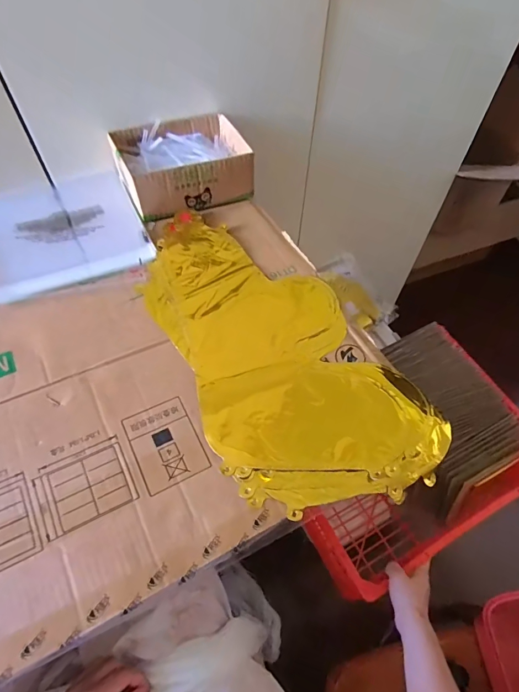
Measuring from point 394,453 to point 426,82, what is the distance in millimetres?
929

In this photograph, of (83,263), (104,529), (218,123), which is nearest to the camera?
(104,529)

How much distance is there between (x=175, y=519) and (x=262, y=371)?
7.03 inches

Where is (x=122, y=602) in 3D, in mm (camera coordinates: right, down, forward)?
(-118, 222, 323)

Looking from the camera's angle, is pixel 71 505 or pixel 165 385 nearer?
pixel 71 505

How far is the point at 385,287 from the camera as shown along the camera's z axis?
1.33 meters

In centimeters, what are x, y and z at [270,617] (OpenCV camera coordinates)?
(2.9, 68.6, 91.7)

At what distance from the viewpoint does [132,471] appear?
38.4 cm

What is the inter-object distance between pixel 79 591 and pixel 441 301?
196.6 centimetres

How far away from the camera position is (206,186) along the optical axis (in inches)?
23.68

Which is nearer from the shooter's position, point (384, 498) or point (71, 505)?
point (71, 505)

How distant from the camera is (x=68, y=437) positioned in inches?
15.83

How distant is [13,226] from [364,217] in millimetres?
910

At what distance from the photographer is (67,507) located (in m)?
0.37

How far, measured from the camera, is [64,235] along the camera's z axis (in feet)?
1.88

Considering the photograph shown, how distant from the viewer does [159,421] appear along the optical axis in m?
0.41

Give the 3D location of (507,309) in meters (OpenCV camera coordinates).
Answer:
(1.142, -0.164, 1.725)

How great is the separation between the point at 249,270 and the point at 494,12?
2.603 ft

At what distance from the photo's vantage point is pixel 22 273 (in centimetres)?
52.7

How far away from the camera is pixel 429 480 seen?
0.39m

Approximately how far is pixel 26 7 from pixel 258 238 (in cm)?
38.1

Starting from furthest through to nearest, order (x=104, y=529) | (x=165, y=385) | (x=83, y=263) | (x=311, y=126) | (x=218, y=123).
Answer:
(x=311, y=126)
(x=218, y=123)
(x=83, y=263)
(x=165, y=385)
(x=104, y=529)
